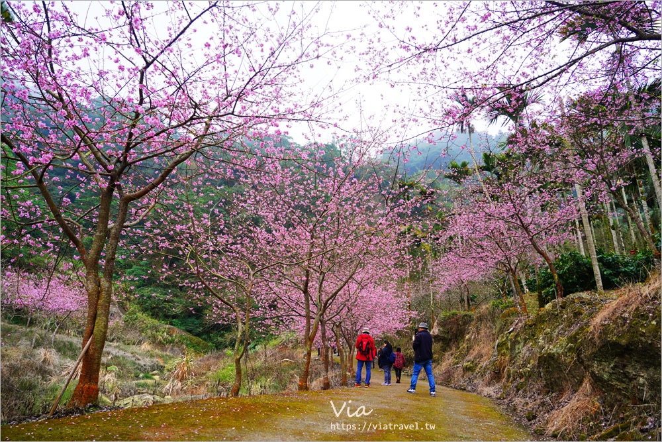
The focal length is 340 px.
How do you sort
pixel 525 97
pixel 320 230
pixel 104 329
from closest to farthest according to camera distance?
pixel 104 329 < pixel 525 97 < pixel 320 230

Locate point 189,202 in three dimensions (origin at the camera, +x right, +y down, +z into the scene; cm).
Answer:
(-282, -37, 675)

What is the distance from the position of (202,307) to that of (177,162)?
21920mm

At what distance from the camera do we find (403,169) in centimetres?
912

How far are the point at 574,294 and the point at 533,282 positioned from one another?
24.3 feet

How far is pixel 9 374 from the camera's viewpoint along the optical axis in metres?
8.12

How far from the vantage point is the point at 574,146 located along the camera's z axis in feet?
31.7

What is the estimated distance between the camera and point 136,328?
64.7 ft

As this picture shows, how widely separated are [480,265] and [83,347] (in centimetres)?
1424

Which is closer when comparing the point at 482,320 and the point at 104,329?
the point at 104,329

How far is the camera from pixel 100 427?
3.46m

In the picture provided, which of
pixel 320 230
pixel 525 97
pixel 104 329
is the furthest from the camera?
pixel 320 230

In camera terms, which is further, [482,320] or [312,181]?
[482,320]

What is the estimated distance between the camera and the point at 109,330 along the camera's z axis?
18078mm

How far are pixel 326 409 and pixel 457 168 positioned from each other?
18576 millimetres

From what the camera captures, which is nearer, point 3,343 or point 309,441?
point 309,441

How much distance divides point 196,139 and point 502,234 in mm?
10276

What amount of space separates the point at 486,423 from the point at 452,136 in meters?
4.56

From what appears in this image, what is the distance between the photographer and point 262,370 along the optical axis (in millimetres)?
13570

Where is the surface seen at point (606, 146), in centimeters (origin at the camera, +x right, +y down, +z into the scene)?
(687, -186, 846)

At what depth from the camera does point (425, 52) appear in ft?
14.7

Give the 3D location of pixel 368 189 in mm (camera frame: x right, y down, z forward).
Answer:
(1204, -1023, 10938)

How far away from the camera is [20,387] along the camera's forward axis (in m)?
8.00
